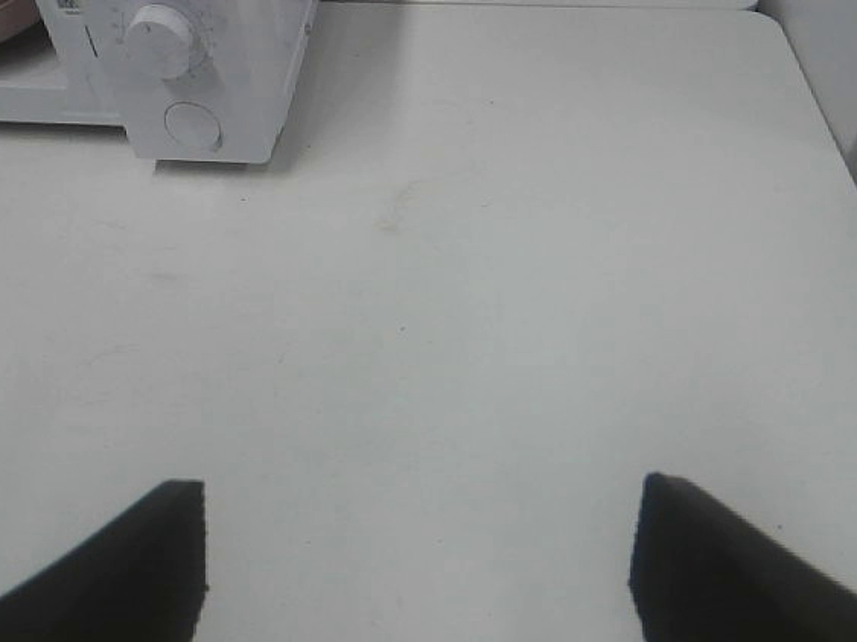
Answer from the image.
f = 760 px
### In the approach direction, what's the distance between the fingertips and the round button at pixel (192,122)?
40.7 centimetres.

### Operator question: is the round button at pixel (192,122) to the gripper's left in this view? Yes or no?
Yes.

